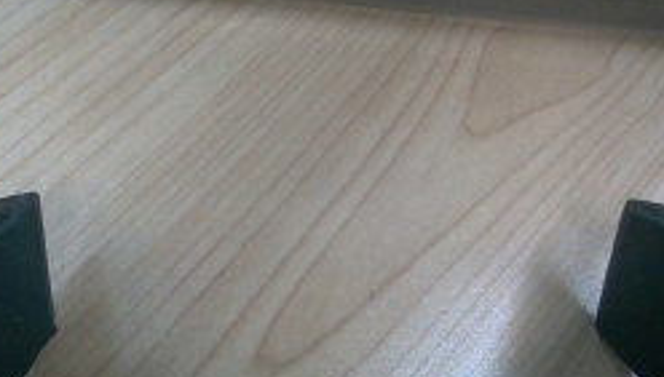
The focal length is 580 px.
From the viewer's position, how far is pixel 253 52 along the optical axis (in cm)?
12.0

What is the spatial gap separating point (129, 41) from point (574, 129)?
3.60 inches

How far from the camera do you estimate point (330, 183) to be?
0.11 meters

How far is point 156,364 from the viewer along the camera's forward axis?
91mm

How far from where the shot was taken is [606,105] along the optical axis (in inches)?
4.84

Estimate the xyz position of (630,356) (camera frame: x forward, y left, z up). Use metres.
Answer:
(0.093, -0.045, -0.026)

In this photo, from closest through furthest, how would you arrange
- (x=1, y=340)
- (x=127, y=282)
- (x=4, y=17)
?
(x=1, y=340) → (x=127, y=282) → (x=4, y=17)

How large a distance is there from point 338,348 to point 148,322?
0.03m

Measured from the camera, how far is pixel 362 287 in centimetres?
10.0

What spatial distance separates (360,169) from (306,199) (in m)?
0.01

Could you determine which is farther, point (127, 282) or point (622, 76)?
point (622, 76)

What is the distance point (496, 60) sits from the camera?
125mm

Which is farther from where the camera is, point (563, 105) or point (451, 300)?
point (563, 105)

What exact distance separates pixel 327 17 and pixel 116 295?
0.07 m

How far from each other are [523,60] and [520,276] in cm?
4.8

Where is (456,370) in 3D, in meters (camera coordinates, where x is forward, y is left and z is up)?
(0.096, -0.020, -0.029)

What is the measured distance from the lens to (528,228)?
0.356 feet

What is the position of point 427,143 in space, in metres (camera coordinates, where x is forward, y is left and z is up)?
(0.114, -0.018, 0.009)

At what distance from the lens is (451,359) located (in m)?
0.10

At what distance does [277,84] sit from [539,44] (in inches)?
2.23

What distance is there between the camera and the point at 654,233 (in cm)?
8.2

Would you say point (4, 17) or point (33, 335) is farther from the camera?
point (4, 17)

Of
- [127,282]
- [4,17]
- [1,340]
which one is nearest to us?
[1,340]
